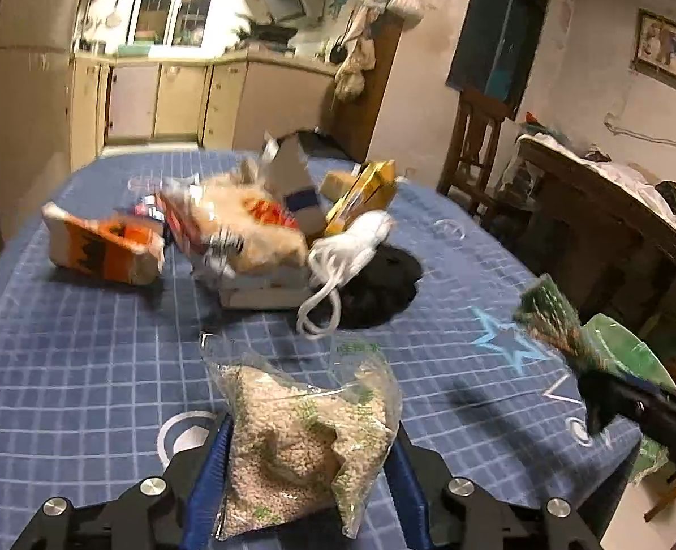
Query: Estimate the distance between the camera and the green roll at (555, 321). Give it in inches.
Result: ~6.5 in
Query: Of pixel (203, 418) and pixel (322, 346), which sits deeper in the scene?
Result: pixel (322, 346)
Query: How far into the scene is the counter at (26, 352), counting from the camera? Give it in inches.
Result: ~5.6 in
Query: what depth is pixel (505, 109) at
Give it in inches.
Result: ~71.3 in
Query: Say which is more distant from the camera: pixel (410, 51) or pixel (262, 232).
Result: pixel (410, 51)
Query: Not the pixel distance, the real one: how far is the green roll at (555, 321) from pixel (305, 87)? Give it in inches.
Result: ~69.9 in
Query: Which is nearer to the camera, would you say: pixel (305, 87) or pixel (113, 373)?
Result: pixel (113, 373)
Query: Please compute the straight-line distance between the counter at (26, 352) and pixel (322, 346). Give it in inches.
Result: ~7.5 in
